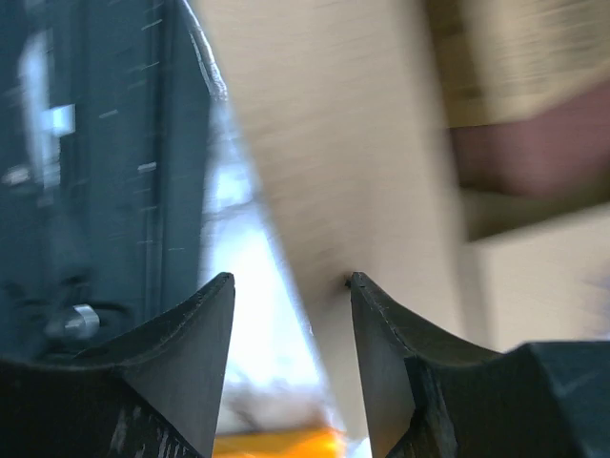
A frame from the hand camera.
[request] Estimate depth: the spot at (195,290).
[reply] 0.260 m
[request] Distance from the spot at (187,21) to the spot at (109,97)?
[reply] 0.065 m
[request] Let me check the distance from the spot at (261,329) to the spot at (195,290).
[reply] 0.055 m
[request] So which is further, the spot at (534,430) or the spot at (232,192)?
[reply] The spot at (232,192)
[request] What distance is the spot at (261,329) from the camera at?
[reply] 0.273 m
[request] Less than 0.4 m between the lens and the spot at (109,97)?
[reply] Yes
